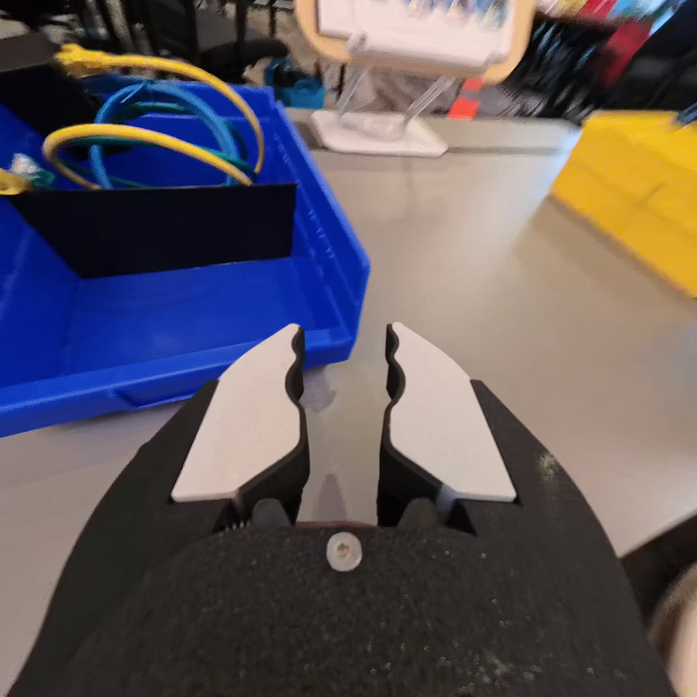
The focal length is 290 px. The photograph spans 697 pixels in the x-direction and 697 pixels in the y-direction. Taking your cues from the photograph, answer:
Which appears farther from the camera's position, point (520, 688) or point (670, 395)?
point (670, 395)

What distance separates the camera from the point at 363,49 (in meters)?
0.367

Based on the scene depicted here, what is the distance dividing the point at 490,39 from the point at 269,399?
23.56 inches

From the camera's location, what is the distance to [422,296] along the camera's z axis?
0.304 m

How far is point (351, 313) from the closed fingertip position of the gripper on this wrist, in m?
0.046

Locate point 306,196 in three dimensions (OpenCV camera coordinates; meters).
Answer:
(-0.034, -0.124, 0.237)

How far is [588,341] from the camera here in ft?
0.979

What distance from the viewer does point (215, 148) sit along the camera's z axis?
324 millimetres

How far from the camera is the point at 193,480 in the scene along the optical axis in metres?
0.064

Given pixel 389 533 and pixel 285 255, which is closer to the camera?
pixel 389 533

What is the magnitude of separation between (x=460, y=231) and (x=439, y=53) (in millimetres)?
239

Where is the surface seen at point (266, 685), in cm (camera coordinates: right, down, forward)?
(-1.0, 4.2, 3.7)

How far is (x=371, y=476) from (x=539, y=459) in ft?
0.467

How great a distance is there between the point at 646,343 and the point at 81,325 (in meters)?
0.529

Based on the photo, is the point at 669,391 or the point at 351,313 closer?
the point at 351,313

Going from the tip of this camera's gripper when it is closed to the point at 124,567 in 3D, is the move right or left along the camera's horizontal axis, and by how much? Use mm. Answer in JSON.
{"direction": "left", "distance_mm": 37}

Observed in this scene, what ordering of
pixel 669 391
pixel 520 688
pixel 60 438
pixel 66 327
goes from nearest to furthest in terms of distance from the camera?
pixel 520 688 < pixel 60 438 < pixel 66 327 < pixel 669 391

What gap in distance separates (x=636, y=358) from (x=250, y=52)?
1.744 m

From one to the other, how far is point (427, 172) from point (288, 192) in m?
0.326

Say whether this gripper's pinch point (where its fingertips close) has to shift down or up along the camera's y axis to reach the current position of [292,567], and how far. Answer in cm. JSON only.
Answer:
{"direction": "down", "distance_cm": 4.5}

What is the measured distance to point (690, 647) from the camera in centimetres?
19.6

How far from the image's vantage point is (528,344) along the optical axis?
0.285 m

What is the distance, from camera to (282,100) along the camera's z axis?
1.893 m

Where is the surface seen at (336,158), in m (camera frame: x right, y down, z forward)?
(-0.018, -0.298, 0.458)

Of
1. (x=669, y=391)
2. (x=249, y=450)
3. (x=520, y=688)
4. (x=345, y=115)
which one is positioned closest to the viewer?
(x=520, y=688)

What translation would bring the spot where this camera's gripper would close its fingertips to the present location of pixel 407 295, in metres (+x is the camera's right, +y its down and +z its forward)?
(0.062, -0.045, 0.158)

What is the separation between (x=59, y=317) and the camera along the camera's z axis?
21.5cm
